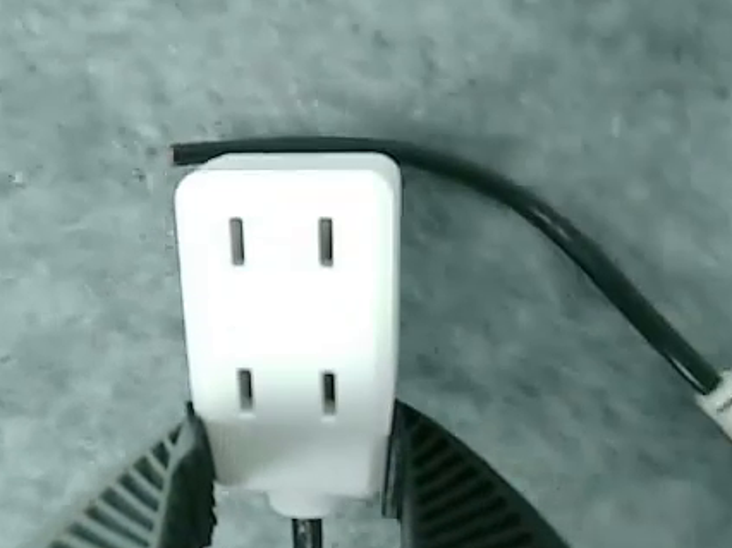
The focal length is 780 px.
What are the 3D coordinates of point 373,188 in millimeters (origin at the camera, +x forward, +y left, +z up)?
(104, -1, 11)

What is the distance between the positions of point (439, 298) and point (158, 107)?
6.2 cm

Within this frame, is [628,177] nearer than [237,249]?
No

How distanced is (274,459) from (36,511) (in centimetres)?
5.6

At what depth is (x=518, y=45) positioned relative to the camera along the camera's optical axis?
0.474 ft

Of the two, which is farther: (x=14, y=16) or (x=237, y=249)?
(x=14, y=16)

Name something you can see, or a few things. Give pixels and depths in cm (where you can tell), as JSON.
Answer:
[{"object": "black cable", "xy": [576, 255]}, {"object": "white outlet block", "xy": [286, 282], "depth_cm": 10.9}]

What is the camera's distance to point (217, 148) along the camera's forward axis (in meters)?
0.14

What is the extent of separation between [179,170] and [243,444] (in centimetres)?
5.3

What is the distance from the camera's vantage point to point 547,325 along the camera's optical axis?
14.9 centimetres

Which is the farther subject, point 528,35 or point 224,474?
point 528,35

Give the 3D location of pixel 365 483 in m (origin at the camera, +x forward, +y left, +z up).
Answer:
(0.118, 0.000, -0.032)

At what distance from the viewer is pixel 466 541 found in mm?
92

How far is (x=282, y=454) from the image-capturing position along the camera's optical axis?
11.7 centimetres

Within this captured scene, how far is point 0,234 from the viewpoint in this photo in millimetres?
140

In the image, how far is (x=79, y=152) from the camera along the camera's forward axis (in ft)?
0.46

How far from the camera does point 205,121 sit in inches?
5.55

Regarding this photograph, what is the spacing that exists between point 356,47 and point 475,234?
0.132ft
